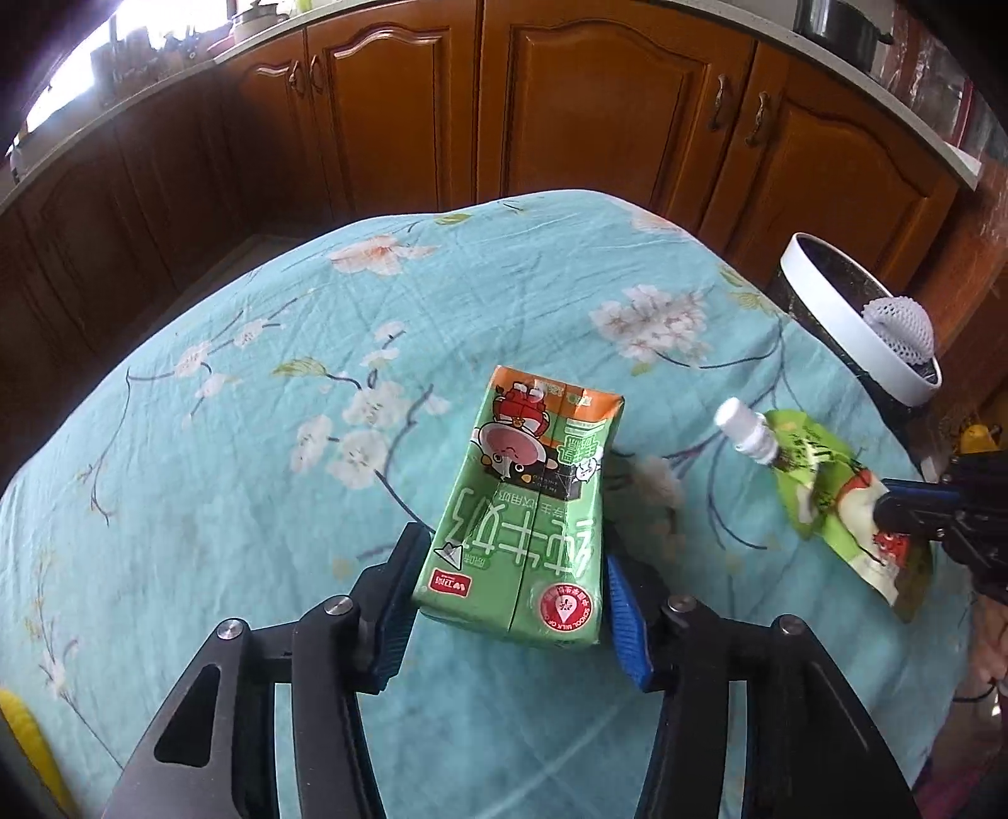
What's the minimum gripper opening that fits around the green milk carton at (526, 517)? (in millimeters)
That'd be about 38 mm.
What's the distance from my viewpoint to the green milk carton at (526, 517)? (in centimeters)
Somewhere near 9.7 cm.
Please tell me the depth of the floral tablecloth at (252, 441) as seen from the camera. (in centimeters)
The depth is 12.4 cm.
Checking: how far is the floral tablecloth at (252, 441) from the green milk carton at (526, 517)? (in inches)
Just about 4.1 in.
